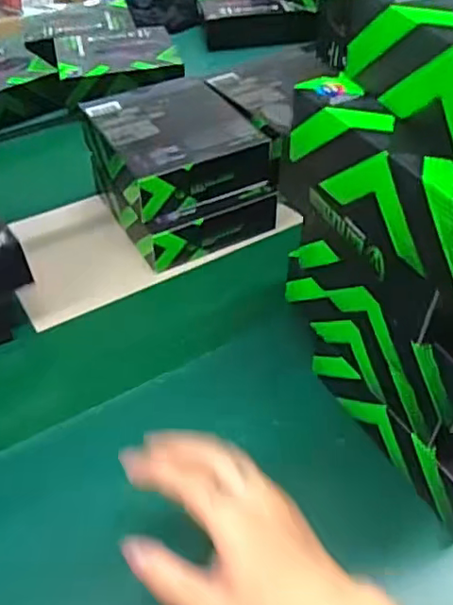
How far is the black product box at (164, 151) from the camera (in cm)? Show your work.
Edge pixels: (109, 182), (267, 137)
True span: about 18.9 cm
Span in pixels = sqrt((267 - 109)^2 + (182 - 137)^2) = 164 px
Focal length: about 600 px
Distance = focal length * true span / span in pixels = 600 * 18.9 / 164 = 69.1 cm
